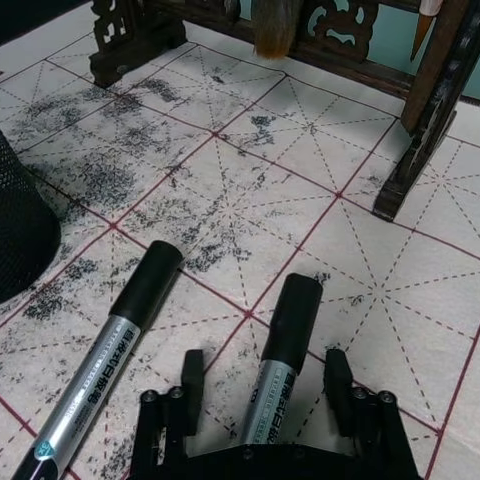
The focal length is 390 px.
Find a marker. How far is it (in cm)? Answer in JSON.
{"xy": [132, 314], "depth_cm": 18.7}
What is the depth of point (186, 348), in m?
0.194
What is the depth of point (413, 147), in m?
0.212
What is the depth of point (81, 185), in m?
0.259
